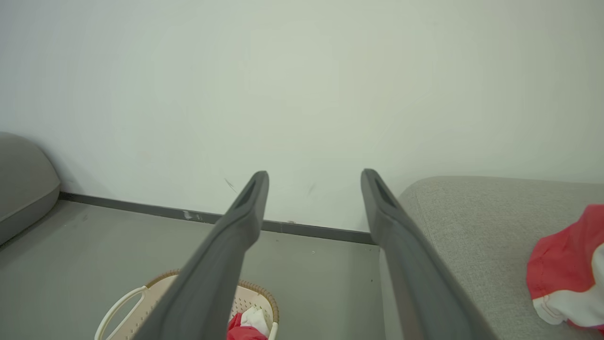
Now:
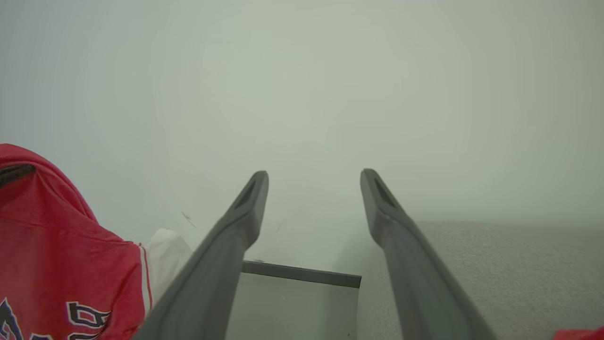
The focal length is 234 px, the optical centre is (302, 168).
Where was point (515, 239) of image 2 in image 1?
[516, 186]
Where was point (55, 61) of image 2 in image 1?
[120, 49]
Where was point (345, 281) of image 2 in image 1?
[368, 239]
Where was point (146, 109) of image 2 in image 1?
[199, 88]
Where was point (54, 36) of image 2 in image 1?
[120, 27]
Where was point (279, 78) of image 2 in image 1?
[313, 57]
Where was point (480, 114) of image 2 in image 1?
[490, 82]
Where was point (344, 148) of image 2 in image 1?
[369, 117]
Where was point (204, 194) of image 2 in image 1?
[245, 162]
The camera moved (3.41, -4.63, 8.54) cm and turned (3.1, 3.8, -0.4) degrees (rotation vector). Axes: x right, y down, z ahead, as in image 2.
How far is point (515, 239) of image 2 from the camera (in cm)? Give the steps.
In image 1: (516, 186)
Lens distortion: too large to triangulate
Estimated depth: about 31.8 cm
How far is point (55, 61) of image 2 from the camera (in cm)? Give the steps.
In image 1: (120, 49)
Lens distortion: too large to triangulate
Estimated depth: about 47.6 cm
